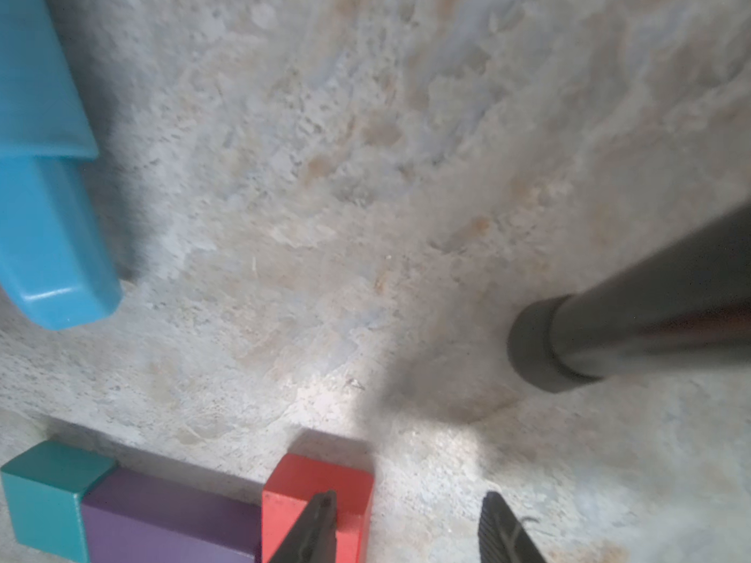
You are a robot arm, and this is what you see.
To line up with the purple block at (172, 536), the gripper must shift left.
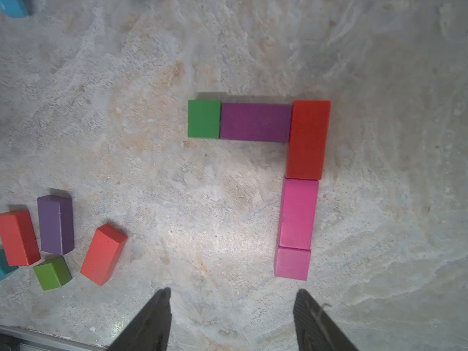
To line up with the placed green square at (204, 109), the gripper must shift left.
